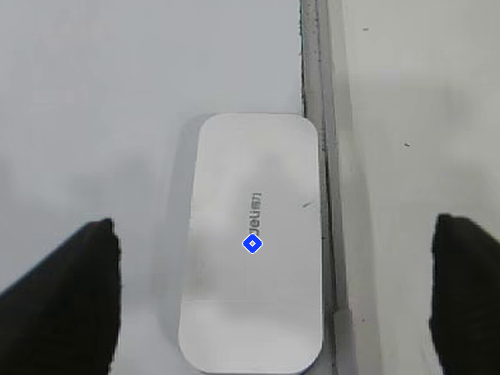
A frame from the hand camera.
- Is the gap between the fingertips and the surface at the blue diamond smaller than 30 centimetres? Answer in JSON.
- {"answer": true}
